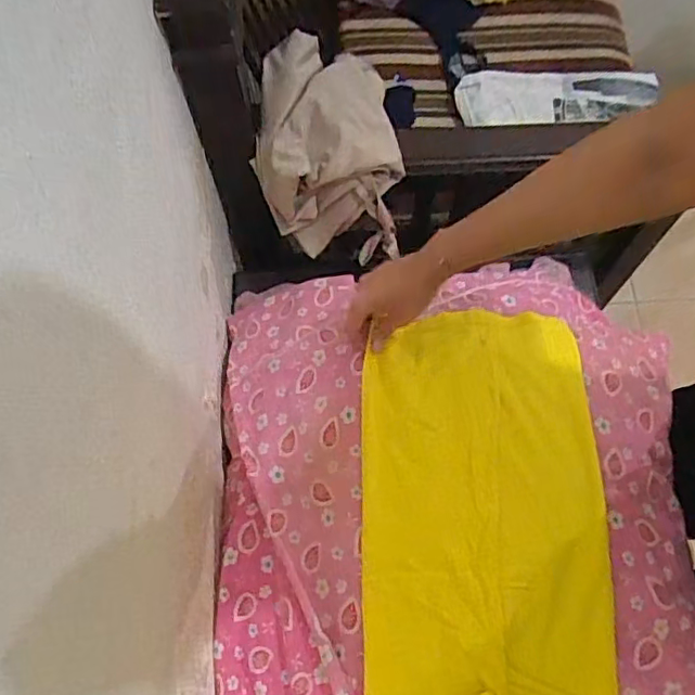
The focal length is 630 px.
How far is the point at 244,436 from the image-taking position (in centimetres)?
67.7

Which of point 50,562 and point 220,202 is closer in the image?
point 50,562

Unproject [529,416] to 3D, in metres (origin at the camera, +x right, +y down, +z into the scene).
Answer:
(0.181, 0.071, 0.611)

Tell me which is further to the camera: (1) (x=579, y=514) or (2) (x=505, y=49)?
(2) (x=505, y=49)

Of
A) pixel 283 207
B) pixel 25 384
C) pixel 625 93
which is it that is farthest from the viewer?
pixel 625 93

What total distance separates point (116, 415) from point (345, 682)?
0.321 m

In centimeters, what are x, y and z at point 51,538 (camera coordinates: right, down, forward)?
(-13.8, 9.0, 29.0)

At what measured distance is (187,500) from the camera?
1.798 ft

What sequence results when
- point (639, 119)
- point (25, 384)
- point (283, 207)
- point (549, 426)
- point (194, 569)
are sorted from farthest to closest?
point (283, 207), point (549, 426), point (194, 569), point (639, 119), point (25, 384)

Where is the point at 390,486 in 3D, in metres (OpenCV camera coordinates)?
(0.041, 0.130, 0.569)

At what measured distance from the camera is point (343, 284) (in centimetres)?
75.4

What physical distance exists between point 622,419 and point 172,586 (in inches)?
18.20

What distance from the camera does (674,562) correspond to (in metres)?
0.583

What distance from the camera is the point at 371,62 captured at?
3.474 ft

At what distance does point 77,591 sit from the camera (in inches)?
12.29

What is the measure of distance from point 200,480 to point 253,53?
0.473 m

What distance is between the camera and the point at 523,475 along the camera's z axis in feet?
1.914

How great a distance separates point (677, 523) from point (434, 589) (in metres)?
0.278

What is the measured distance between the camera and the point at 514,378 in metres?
0.628

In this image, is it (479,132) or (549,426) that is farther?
(479,132)

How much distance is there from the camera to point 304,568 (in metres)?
0.594

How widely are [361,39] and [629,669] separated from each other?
38.17 inches

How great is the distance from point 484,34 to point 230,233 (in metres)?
0.554
